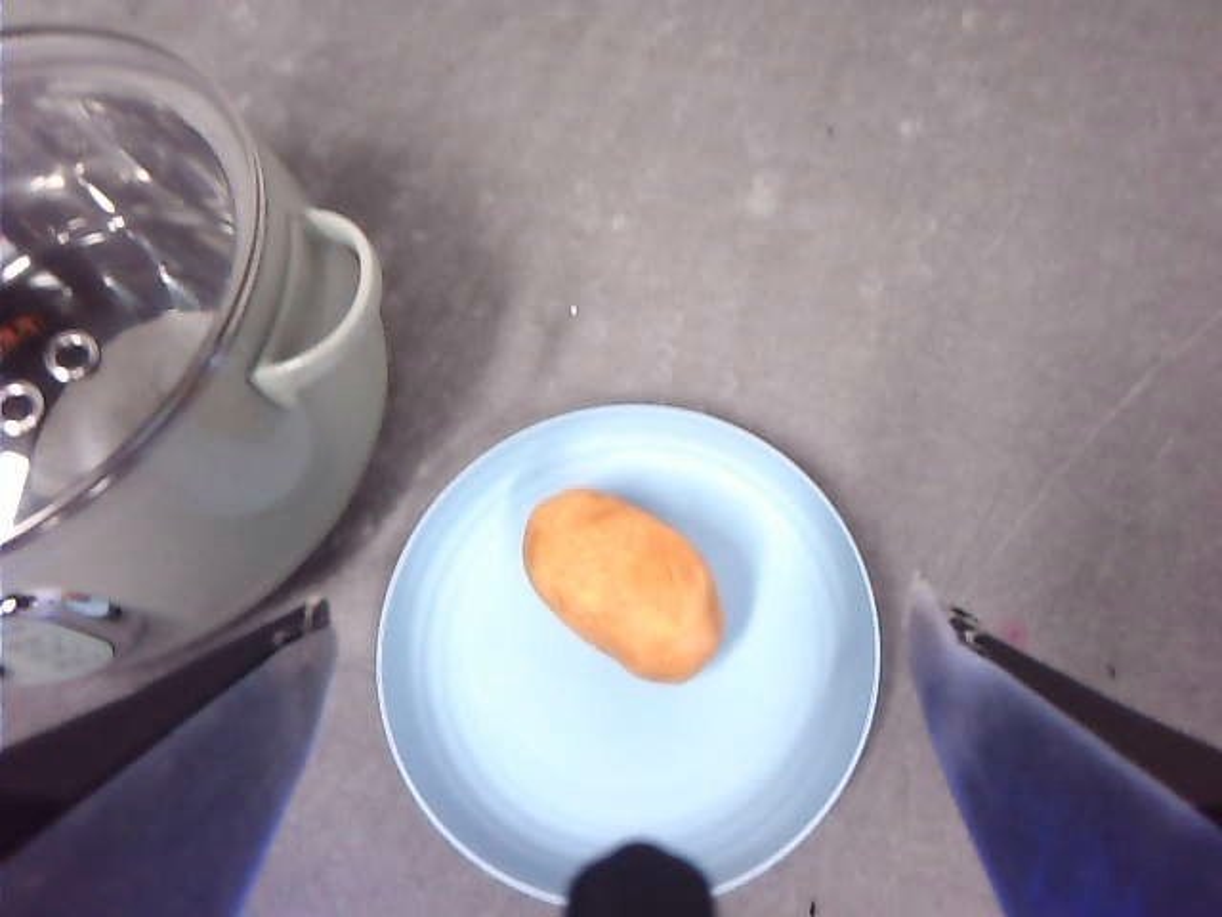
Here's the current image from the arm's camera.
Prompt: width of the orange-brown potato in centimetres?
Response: 5.3 cm

